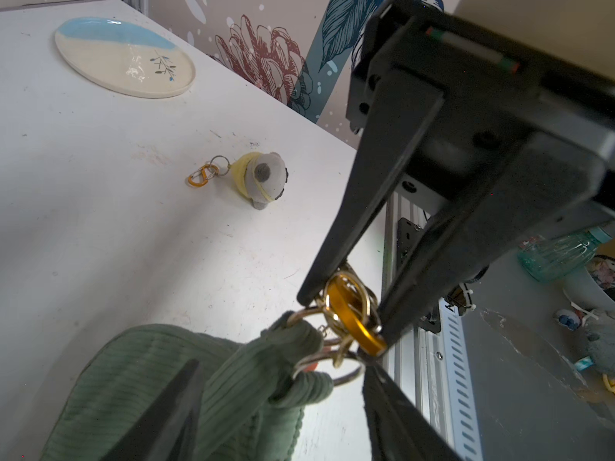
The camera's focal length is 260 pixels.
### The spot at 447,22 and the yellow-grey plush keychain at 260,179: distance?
Around 26.6 centimeters.

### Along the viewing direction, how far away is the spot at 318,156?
The spot at 318,156 sits about 52.1 centimeters away.

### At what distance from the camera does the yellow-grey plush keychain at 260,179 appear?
Looks like 32.8 centimeters.

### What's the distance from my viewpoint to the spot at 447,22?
Maybe 8.3 centimeters.

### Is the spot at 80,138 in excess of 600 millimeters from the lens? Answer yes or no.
no

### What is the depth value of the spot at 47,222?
Looks like 23.2 centimeters.

